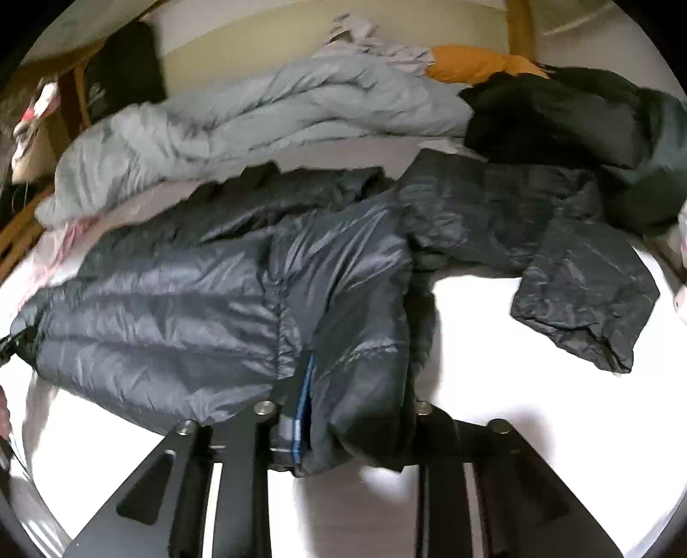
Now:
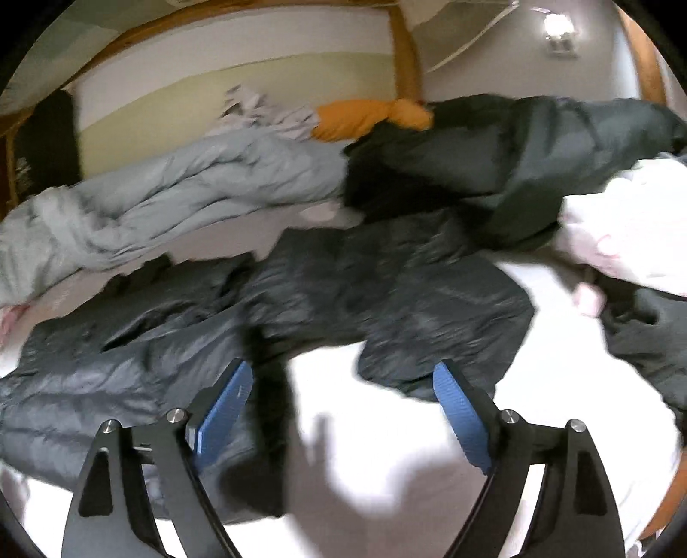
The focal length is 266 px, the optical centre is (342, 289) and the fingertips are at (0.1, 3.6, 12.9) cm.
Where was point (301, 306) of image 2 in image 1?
[454, 226]
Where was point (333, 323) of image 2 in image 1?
[487, 251]
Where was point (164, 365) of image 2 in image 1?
[288, 261]
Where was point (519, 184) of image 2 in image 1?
[655, 168]
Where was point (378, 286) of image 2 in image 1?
[520, 227]
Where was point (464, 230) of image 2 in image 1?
[601, 197]
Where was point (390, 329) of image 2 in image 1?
[546, 271]
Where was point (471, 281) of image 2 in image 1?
[610, 246]
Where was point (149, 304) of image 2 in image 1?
[258, 203]
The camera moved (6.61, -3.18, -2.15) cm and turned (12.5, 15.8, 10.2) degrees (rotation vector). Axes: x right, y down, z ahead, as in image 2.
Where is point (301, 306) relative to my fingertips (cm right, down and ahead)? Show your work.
Match in image 1: (454, 226)
Lens distortion: too large to triangulate
Depth by eye ≈ 24.6 cm
Right of the camera = (x − centre x) × depth / focal length = (301 − 342) × 24.6 / 266 = -3.8 cm
Down from the camera = (y − centre y) × depth / focal length = (306 − 289) × 24.6 / 266 = 1.6 cm
From the fingertips = (right, down, depth) − fingertips = (-3.8, 1.6, 24.6) − (0.1, 3.6, 12.9) = (-3.9, -2.0, 11.7) cm
Would closing now pinch that exact spot? no
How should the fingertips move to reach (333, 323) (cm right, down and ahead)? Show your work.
Match in image 1: (487, 251)
Lens distortion: too large to triangulate
Depth by eye ≈ 23.8 cm
Right of the camera = (x − centre x) × depth / focal length = (333 − 342) × 23.8 / 266 = -0.8 cm
Down from the camera = (y − centre y) × depth / focal length = (323 − 289) × 23.8 / 266 = 3.0 cm
From the fingertips = (right, down, depth) − fingertips = (-0.8, 3.0, 23.8) − (0.1, 3.6, 12.9) = (-0.9, -0.6, 10.9) cm
Would closing now pinch that exact spot? no
